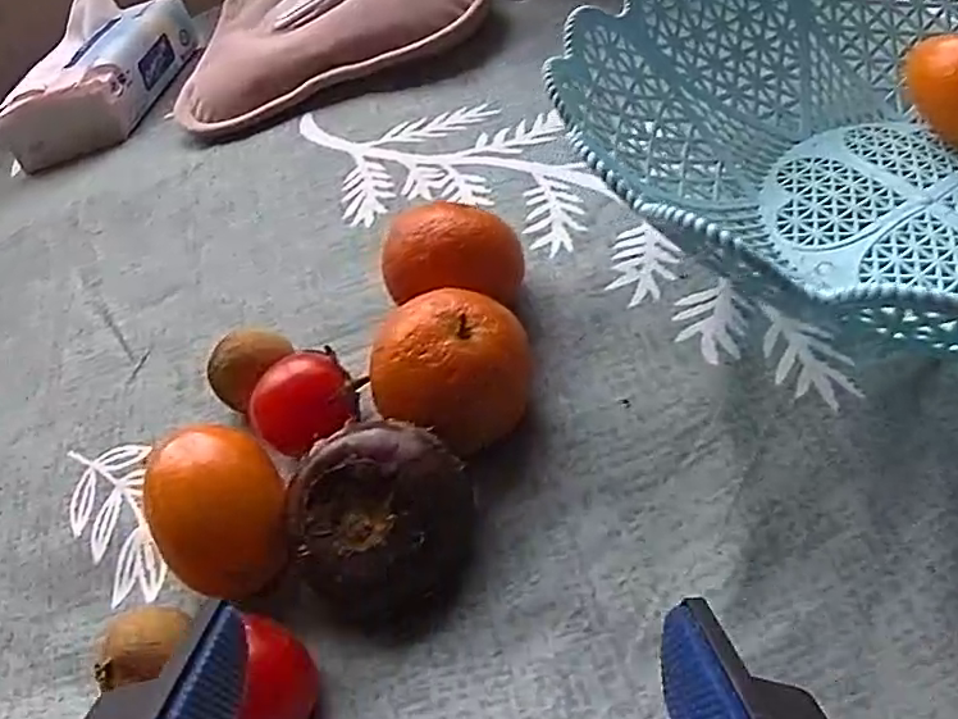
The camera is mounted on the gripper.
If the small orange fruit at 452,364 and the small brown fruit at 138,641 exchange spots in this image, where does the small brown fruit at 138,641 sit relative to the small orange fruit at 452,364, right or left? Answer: right
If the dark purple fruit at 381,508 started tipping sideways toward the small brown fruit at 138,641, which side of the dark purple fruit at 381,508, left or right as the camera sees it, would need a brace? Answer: left
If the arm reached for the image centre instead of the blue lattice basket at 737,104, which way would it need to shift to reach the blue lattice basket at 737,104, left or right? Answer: right
